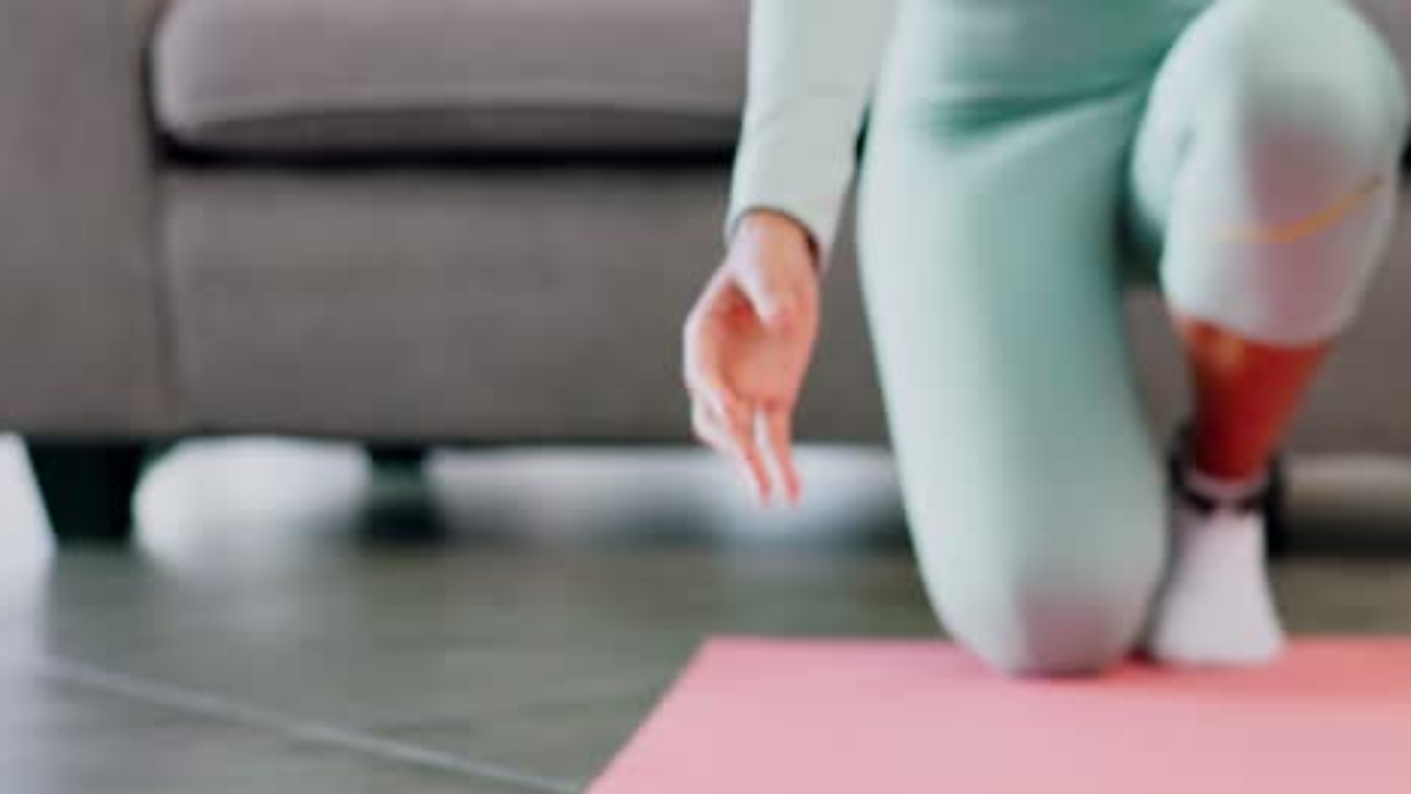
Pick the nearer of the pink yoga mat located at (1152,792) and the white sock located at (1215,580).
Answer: The pink yoga mat
